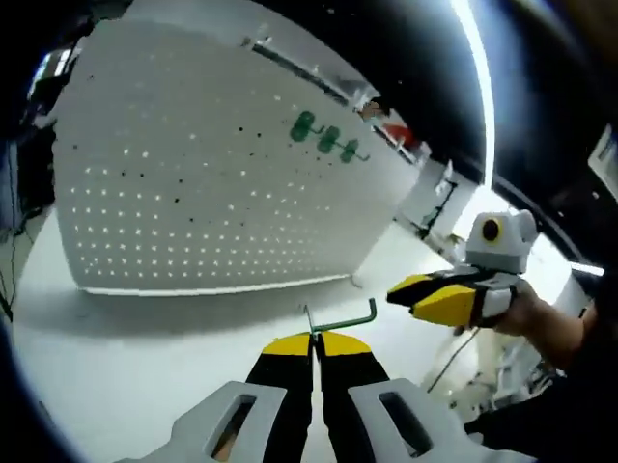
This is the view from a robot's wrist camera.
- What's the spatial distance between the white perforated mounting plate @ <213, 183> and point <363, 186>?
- 28.3 centimeters
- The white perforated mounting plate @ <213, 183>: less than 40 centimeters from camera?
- yep
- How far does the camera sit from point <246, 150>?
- 22.8 centimeters
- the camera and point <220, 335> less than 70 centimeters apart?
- yep
